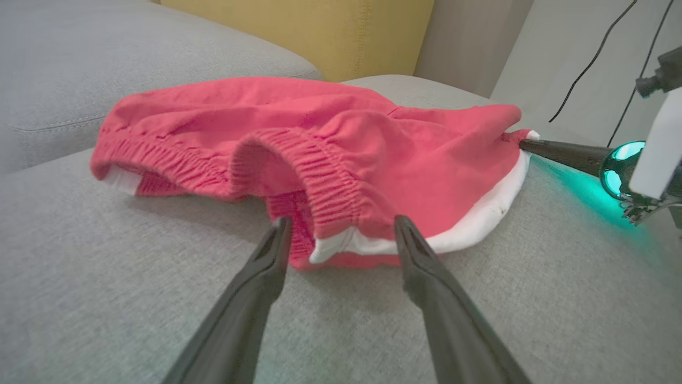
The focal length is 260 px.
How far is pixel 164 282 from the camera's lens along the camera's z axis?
0.384ft

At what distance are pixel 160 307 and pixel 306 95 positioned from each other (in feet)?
0.586

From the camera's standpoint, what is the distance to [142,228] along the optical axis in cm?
13.8

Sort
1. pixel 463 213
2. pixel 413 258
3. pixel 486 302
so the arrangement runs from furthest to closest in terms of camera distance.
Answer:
1. pixel 463 213
2. pixel 486 302
3. pixel 413 258

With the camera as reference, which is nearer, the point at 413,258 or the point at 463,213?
the point at 413,258

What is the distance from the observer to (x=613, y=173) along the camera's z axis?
199 mm

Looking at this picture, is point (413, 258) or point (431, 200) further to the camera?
point (431, 200)

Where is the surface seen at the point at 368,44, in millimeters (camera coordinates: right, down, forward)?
(62, -359, 579)

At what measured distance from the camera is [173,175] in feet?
0.412

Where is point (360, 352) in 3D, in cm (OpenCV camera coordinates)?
(0.8, 6.1, 10.8)

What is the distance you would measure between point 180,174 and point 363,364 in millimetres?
120

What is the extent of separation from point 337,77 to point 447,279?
2.119ft

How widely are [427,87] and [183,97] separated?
400mm

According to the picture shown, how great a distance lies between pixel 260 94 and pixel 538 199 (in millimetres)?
248

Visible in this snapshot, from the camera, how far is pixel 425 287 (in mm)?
77

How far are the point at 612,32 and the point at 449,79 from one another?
1.446ft

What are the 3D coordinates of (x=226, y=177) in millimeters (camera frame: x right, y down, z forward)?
(-56, -13, 127)

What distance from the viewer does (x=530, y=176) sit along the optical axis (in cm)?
24.4

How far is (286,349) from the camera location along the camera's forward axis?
0.104 meters

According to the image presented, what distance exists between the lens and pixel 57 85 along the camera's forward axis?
327 mm

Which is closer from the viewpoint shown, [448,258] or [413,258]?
[413,258]

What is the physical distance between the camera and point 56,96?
0.315 metres

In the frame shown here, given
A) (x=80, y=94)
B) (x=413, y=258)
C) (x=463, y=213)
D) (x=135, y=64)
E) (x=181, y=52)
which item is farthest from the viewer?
(x=181, y=52)
